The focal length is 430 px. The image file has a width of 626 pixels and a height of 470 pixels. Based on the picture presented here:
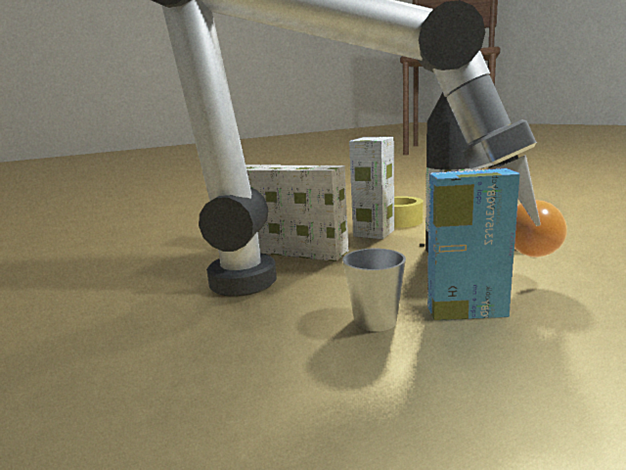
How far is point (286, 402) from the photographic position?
1.377 feet

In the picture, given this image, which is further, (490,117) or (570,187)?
(570,187)

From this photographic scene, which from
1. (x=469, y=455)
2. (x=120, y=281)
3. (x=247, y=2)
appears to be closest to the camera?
(x=469, y=455)

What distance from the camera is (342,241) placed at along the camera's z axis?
80.1 cm

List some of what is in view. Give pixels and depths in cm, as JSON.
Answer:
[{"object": "box", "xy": [372, 186], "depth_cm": 86.5}, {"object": "cup", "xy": [375, 287], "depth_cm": 51.1}]

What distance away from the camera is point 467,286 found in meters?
0.539

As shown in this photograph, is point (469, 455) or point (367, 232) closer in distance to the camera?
point (469, 455)

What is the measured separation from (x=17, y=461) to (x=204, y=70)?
1.597 feet

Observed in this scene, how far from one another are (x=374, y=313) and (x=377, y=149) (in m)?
0.409

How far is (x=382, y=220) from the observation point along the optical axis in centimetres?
87.5

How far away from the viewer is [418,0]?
227.3cm

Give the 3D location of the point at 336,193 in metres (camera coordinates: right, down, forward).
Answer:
(0.042, -0.073, 0.760)

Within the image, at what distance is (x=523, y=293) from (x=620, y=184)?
86.7 cm

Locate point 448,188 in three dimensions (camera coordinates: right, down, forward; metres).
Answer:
(0.158, -0.054, 0.504)

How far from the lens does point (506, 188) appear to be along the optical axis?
50.2 centimetres

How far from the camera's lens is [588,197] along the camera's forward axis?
1109mm

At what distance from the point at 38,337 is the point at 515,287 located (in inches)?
26.33

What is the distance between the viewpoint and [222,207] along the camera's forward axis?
0.632 metres
